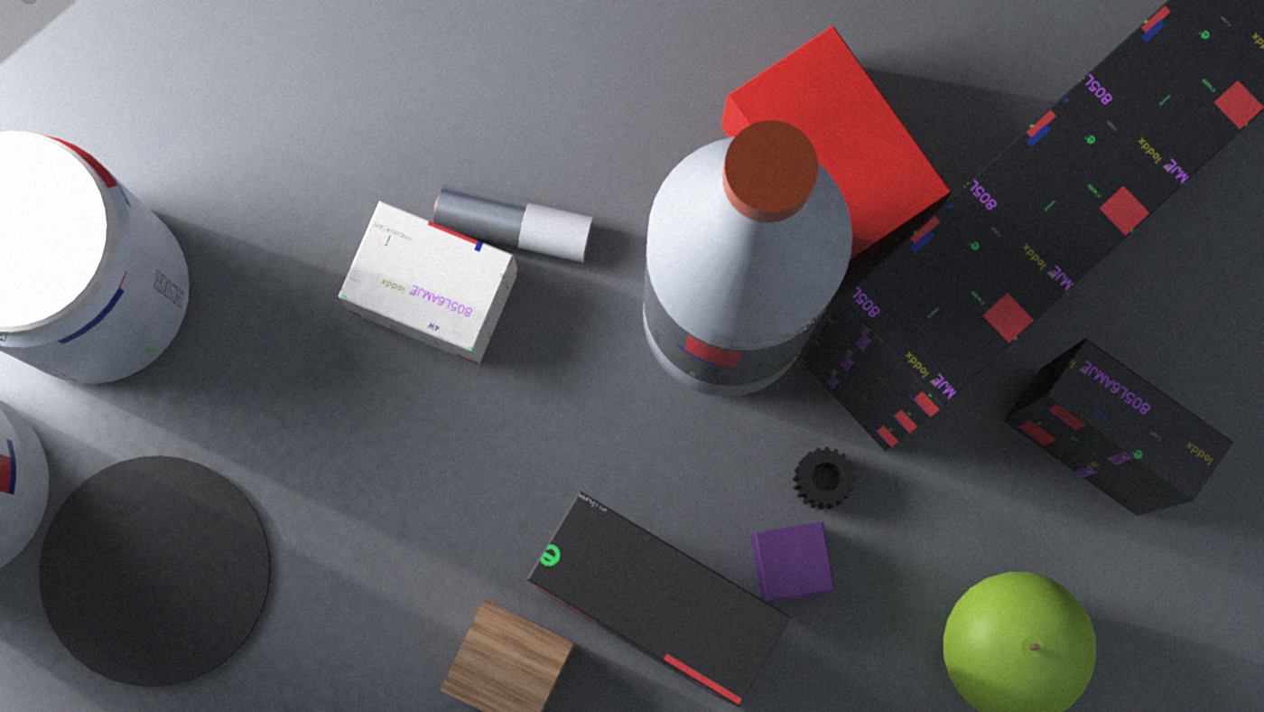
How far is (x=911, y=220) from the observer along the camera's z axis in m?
0.938

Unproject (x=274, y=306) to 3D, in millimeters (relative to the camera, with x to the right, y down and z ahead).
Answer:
(-163, -22, 985)

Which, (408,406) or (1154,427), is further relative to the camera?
(408,406)

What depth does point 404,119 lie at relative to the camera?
0.998 m

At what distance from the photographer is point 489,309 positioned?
3.089ft

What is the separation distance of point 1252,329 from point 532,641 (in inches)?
14.11

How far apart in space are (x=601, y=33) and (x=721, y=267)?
0.893 ft

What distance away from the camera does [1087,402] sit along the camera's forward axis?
882mm

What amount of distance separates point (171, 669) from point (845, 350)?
334 millimetres

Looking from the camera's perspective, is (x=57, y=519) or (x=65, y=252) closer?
(x=65, y=252)

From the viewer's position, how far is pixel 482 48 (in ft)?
3.289

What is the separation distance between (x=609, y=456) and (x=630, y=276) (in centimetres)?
8.3

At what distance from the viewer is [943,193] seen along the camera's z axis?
0.936 m

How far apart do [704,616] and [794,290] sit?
0.125m

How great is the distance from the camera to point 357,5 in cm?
100.5

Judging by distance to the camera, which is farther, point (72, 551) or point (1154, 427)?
point (72, 551)

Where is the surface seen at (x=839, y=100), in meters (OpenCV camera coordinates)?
(0.090, -0.111, 0.942)

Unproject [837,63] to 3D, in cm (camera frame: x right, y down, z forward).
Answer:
(9.0, -12.8, 94.4)

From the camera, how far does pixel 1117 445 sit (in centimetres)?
88.0

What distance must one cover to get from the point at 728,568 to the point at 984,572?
0.378 feet

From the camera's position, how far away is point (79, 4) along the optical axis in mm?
1004
